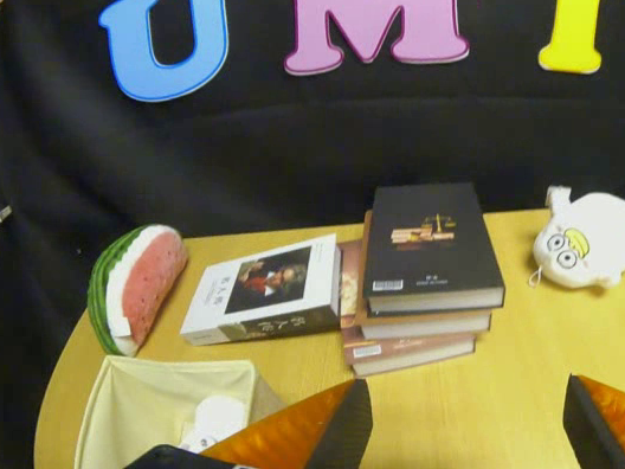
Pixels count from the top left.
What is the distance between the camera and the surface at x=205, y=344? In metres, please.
0.577
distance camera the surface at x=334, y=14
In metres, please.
0.636
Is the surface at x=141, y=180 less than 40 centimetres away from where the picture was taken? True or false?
False
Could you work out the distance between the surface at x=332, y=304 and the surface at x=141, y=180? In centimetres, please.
64.1
